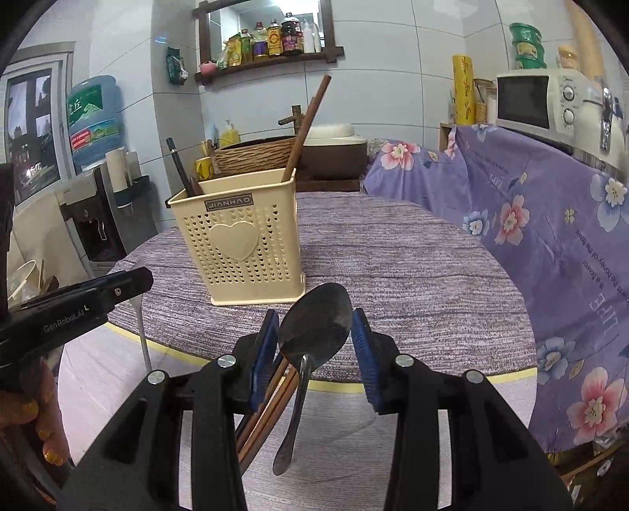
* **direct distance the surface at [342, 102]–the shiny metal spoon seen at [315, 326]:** 121 centimeters
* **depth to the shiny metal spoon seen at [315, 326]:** 11 centimeters
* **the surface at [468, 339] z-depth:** 21 centimeters
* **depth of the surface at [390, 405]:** 6 centimeters
